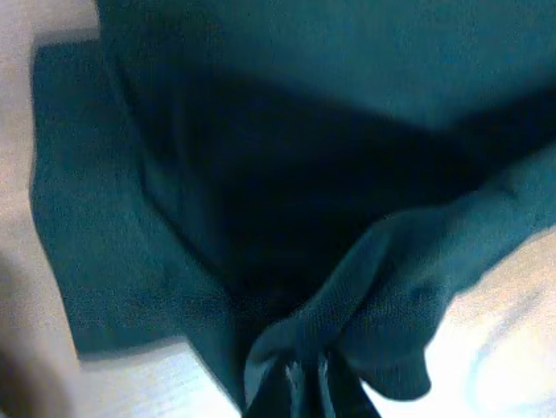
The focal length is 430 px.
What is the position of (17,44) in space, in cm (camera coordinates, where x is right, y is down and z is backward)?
(-15.9, -10.1, -27.8)

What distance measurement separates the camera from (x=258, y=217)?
270 millimetres

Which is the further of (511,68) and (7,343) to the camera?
(511,68)

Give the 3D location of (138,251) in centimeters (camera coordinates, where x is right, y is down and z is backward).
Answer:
(-8.2, 2.6, -26.0)

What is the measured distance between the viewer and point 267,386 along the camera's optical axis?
0.073m

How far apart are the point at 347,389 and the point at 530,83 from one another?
298mm

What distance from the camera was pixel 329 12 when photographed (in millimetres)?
283

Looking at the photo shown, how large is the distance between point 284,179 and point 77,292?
14.2cm

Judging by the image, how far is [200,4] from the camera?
27.9 centimetres

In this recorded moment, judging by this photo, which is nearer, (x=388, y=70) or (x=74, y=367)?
(x=74, y=367)

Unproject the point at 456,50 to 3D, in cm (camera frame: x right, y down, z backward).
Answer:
(12.2, -10.8, -28.6)

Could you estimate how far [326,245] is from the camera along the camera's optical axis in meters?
0.269

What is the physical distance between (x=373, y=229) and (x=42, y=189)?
0.200 m

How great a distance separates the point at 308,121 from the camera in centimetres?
27.8

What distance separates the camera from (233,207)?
27.0cm

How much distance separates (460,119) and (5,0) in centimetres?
29.9

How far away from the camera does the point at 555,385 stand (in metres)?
0.273

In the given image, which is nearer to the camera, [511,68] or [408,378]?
[408,378]

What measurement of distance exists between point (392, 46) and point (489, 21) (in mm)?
73

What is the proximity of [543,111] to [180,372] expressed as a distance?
0.978ft

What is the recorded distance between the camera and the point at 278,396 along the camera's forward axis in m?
0.069
